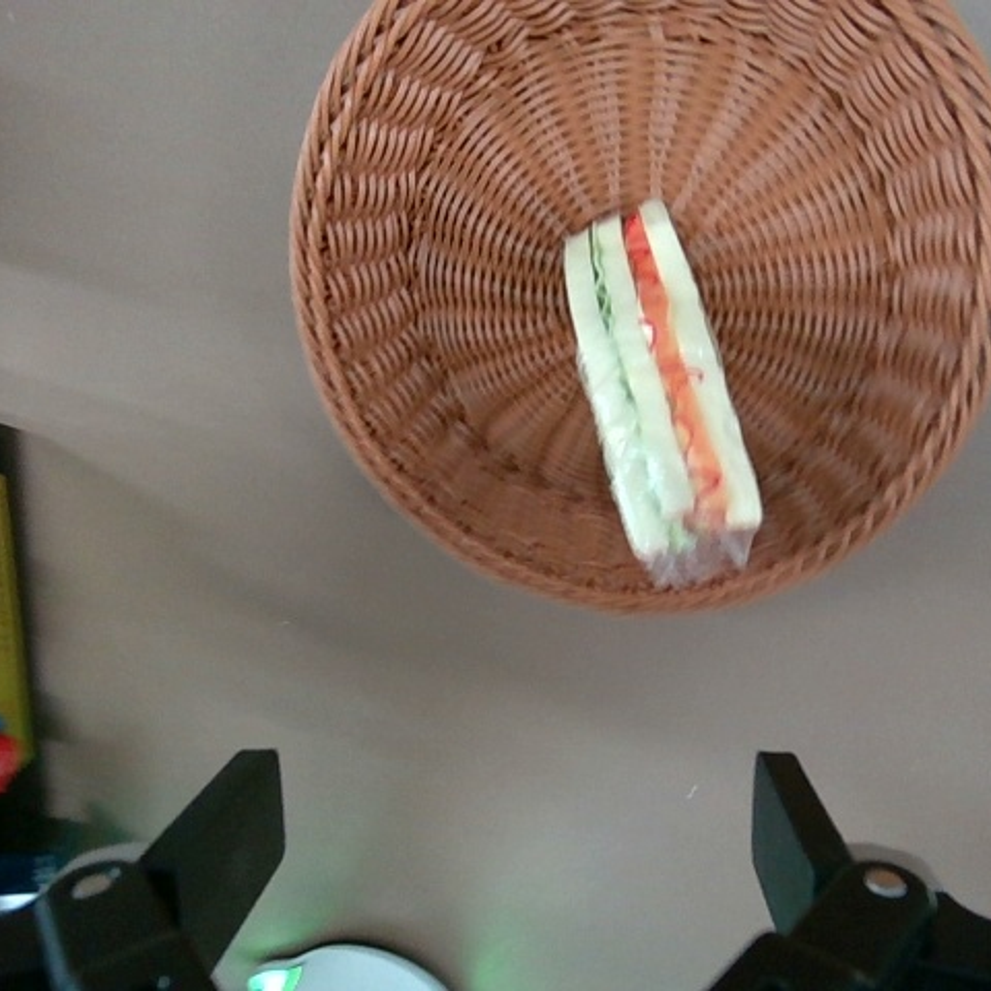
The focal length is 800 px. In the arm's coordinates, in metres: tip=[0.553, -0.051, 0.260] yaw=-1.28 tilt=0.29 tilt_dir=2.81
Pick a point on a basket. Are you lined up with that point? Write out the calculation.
Basket: pixel (818, 139)
Spot straight below the gripper: (614, 497)
Error right in the picture ≈ 0.072 m
Error up in the picture ≈ 0.121 m
Picture right, in the arm's axes = (cos(yaw), sin(yaw)) = (cos(-1.28), sin(-1.28)) = (0.287, -0.958)
Picture up, in the arm's axes = (-sin(yaw), cos(yaw)) = (0.958, 0.287)
Move = error right * picture right + error up * picture up = 0.072 * (0.287, -0.958) + 0.121 * (0.958, 0.287) = (0.137, -0.034) m
Goal = tip + move = (0.553, -0.051) + (0.137, -0.034) = (0.690, -0.085) m
Distance to move = sqrt(0.137^2 + (-0.034)^2) = 0.141 m
Lined up (within 0.02 m)? 0.141 >= 0.02, so no
